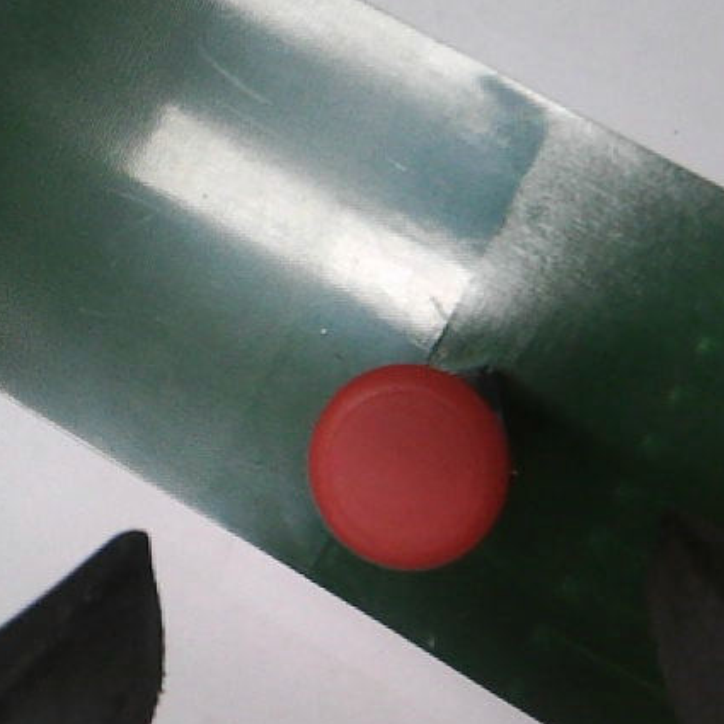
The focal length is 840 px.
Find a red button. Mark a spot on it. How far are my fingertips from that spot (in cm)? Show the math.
Where the fingertips would meet: pixel (417, 588), depth: about 11.7 cm
Red button: pixel (411, 467), depth: about 12.0 cm
Ahead = object depth - fingertip depth = 12.0 - 11.7 = 0.3 cm
Right of the fingertips: about -0.1 cm
Down from the fingertips: about -1.6 cm
Distance = sqrt(ahead^2 + right^2 + down^2) = sqrt(0.3^2 + (-0.1)^2 + (-1.6)^2) = 1.6 cm
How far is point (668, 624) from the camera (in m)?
0.109
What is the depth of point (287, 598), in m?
0.306
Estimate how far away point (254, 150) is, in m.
0.231
